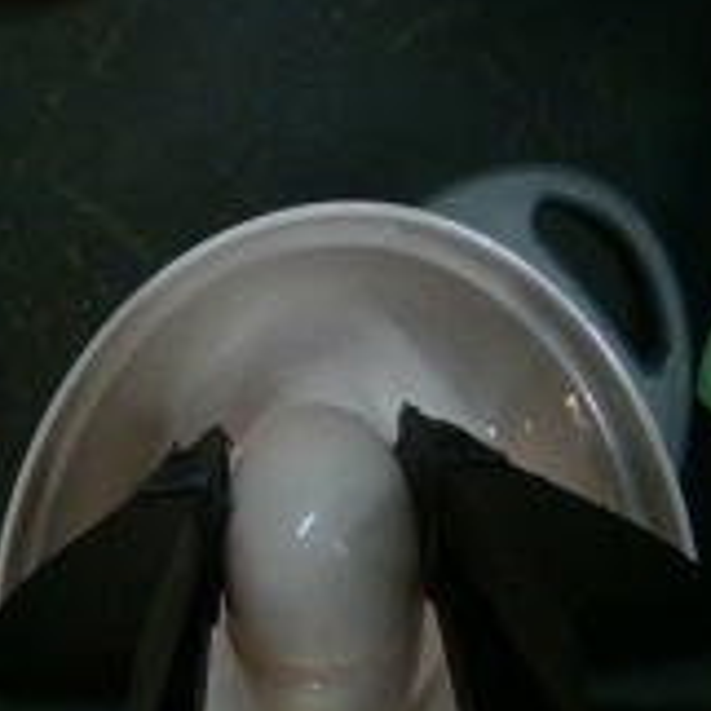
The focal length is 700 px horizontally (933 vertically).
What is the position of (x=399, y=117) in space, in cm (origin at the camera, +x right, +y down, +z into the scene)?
(0.9, -4.0, 15.6)

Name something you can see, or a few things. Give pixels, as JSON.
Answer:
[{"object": "egg", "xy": [320, 567]}, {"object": "white pot", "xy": [554, 426]}]

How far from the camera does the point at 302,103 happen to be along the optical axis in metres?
0.153

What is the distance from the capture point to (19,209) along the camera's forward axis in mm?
145

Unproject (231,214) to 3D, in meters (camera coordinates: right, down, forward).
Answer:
(-0.027, -0.023, 0.151)

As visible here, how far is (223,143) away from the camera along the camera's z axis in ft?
0.494

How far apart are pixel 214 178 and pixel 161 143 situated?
0.042 ft

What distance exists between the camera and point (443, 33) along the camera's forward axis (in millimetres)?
156

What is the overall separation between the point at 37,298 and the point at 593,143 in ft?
0.416

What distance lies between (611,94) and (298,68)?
0.070 meters

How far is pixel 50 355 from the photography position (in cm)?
14.8

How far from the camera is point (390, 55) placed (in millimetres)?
155

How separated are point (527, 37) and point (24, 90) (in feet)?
0.364

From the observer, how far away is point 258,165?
152mm

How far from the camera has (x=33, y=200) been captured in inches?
5.72
